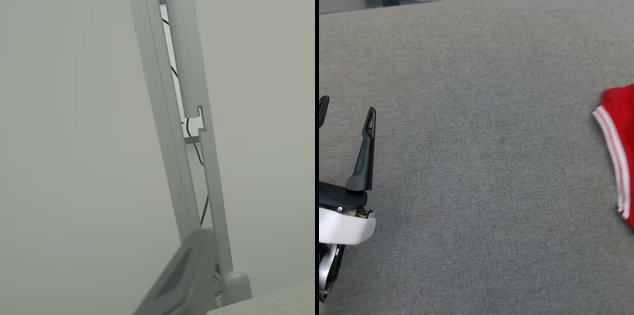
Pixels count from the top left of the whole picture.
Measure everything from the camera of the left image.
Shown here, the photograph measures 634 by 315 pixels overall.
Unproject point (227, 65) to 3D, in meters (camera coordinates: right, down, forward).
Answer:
(0.092, -0.124, 0.567)

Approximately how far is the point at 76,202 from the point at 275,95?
11.94 inches

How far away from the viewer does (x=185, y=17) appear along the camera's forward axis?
552mm

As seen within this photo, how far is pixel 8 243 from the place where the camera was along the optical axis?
1.949ft

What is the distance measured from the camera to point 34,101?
0.558 meters

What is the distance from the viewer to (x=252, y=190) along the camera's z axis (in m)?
0.608

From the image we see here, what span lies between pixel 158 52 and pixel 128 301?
0.348 meters

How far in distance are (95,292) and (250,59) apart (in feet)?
1.281

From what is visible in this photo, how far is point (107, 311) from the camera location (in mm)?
624

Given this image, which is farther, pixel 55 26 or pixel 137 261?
pixel 137 261

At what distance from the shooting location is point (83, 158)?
575mm

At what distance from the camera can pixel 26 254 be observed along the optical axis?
599mm

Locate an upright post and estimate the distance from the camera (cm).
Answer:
(191,60), 56.4 cm

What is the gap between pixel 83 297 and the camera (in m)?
0.616

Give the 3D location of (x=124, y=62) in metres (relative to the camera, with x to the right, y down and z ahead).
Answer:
(-0.035, -0.114, 0.553)

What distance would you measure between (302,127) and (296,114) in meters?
0.021
